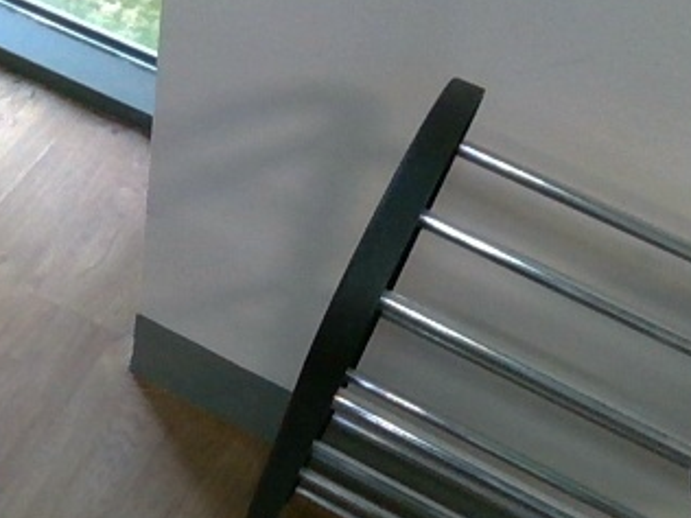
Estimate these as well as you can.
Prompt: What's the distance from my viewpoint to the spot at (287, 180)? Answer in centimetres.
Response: 55.2 cm

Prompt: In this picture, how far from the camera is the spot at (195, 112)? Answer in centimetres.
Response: 54.5 cm

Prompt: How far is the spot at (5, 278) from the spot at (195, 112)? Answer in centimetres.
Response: 45.0 cm

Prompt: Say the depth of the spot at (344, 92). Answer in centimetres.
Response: 48.7 cm

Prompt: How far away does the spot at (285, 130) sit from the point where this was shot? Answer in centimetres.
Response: 52.3 cm

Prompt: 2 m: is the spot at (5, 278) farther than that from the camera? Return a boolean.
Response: False

